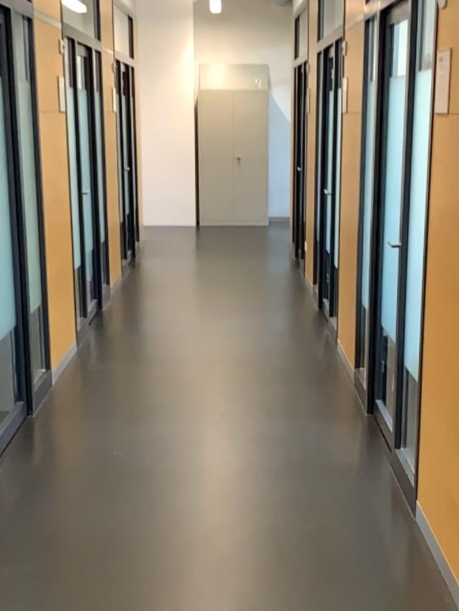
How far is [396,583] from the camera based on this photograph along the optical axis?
3617 mm

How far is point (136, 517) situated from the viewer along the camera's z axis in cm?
420

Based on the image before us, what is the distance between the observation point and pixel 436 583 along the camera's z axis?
361 cm

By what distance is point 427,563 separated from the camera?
3766mm

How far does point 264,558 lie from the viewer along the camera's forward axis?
12.5 feet
